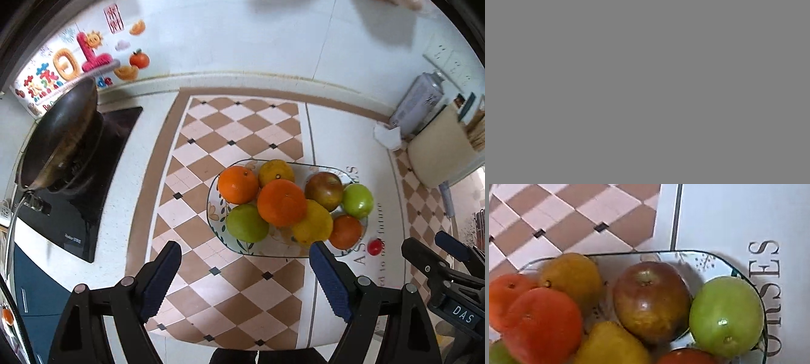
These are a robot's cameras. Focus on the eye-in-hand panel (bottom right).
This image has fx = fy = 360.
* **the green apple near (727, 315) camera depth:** 24.1 centimetres
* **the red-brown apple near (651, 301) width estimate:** 5.7 centimetres
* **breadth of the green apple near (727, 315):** 5.3 centimetres
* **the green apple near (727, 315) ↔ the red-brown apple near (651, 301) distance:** 5.6 centimetres
